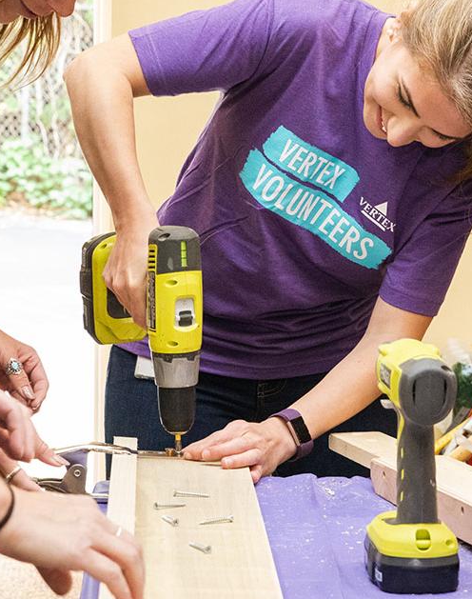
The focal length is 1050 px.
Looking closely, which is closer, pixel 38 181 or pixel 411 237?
pixel 411 237

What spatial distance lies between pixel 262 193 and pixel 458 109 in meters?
0.39

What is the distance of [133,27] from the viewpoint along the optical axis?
305 centimetres

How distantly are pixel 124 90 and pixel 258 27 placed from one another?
9.8 inches

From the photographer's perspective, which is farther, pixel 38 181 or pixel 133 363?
pixel 38 181

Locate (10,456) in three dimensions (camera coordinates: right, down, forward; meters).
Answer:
(-0.30, 0.21, 1.39)

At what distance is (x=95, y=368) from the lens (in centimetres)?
324

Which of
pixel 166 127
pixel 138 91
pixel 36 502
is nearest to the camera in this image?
pixel 36 502

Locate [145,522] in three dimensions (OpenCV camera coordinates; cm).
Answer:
(-13, 31, 147)

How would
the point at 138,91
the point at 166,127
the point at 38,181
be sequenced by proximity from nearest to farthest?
1. the point at 138,91
2. the point at 166,127
3. the point at 38,181

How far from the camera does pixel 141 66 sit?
5.72 feet

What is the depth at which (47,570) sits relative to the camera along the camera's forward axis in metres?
1.07

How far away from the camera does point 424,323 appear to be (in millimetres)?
1884

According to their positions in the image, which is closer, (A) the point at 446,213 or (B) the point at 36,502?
(B) the point at 36,502

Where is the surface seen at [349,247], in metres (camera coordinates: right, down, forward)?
(0.20, -0.09, 1.84)

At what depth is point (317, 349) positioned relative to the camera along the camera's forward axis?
2.01 m

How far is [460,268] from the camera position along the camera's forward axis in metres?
3.24

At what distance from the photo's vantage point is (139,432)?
2035 mm

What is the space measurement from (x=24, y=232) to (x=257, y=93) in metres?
6.77

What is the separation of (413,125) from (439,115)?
0.05 meters

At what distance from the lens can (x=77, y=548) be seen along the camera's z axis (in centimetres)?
96

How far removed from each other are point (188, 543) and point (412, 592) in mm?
292

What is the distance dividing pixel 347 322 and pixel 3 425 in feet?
2.84
